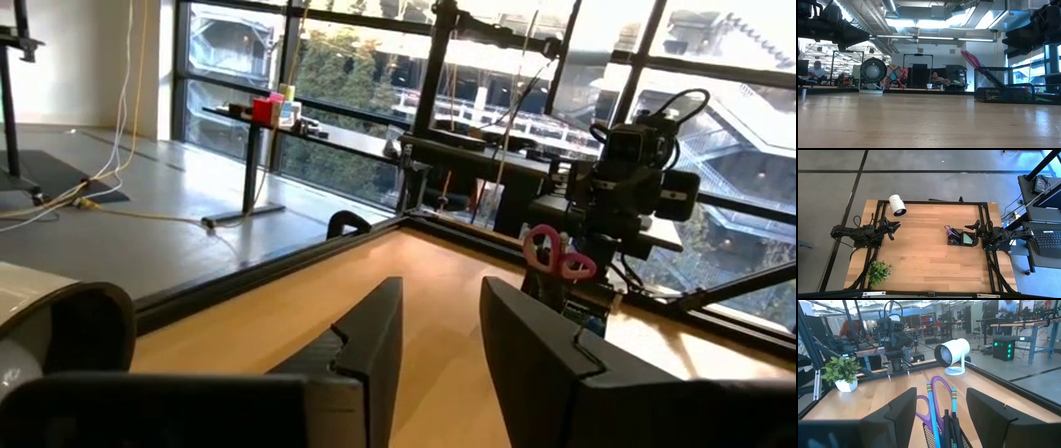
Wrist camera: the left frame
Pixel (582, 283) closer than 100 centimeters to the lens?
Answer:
Yes
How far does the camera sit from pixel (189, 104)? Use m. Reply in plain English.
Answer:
From the lens, pixel (189, 104) is about 4.378 meters away.
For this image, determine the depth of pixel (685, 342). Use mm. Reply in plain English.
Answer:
The camera is separated from pixel (685, 342) by 584 millimeters.
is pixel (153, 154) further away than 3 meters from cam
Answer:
Yes
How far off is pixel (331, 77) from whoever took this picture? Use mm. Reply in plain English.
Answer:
From the lens, pixel (331, 77) is about 3594 millimeters away.
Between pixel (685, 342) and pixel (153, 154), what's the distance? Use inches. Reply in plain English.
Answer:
In the real scene, pixel (685, 342) and pixel (153, 154) are separated by 179.0 inches, point to point.
